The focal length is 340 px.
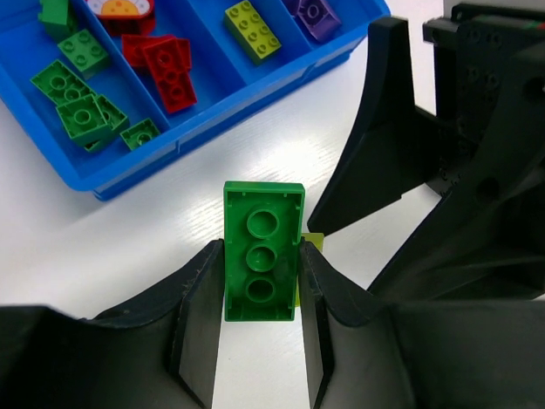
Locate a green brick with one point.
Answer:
(262, 253)

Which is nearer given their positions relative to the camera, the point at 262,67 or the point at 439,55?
the point at 439,55

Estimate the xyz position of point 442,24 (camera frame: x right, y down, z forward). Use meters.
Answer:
(0.076, -0.081, 0.151)

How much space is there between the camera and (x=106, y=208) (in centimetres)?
32.6

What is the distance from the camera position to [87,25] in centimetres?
32.4

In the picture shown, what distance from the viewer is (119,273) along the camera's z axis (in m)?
0.320

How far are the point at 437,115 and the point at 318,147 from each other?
0.222 meters

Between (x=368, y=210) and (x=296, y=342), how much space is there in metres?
0.207

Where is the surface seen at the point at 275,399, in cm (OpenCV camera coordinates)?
(0.4, 19.7, 34.2)

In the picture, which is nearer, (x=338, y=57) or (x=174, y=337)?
(x=174, y=337)

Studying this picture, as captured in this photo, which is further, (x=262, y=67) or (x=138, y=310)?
(x=262, y=67)

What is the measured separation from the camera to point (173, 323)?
0.239 ft

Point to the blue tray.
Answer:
(243, 107)

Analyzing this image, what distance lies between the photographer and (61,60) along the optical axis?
0.329m

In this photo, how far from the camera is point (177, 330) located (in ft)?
0.245

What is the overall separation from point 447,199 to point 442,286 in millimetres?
45

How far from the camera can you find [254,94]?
0.296m

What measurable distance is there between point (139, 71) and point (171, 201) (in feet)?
0.434

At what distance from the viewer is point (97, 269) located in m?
0.316
